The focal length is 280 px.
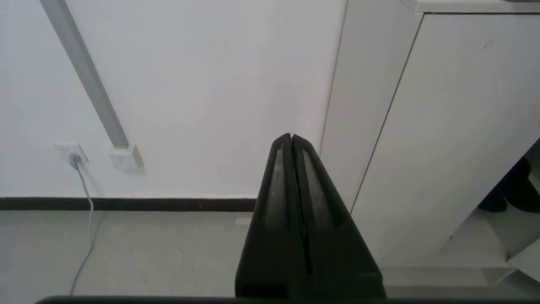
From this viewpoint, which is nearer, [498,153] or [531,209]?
[498,153]

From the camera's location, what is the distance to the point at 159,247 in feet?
3.305

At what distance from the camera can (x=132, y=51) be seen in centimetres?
67.7

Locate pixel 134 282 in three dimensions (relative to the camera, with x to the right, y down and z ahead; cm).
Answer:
(-44.7, 43.4, 92.9)

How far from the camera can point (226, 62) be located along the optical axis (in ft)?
2.284

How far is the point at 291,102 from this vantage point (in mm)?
770

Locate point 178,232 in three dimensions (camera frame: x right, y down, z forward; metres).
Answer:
(-0.334, 0.296, 1.043)

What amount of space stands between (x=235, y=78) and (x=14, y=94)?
61.8cm

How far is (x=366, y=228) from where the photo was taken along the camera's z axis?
0.644 metres

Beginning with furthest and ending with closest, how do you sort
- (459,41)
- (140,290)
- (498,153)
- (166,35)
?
(140,290), (166,35), (498,153), (459,41)

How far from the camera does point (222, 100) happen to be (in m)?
0.769

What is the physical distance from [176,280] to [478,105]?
958mm

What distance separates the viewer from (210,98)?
2.506ft

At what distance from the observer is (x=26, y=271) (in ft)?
3.126

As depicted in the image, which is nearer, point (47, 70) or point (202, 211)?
point (47, 70)

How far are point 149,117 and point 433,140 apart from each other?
718 mm

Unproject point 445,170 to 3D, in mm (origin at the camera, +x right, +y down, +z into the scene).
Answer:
(333, 29, 508)

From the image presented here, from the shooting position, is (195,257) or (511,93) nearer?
(511,93)

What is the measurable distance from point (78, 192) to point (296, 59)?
3.072 feet

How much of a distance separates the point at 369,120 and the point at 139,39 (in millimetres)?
558

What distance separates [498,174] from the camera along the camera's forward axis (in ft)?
1.725

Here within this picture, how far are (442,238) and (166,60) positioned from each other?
0.841 m

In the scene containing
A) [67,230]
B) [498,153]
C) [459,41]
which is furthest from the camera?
[67,230]
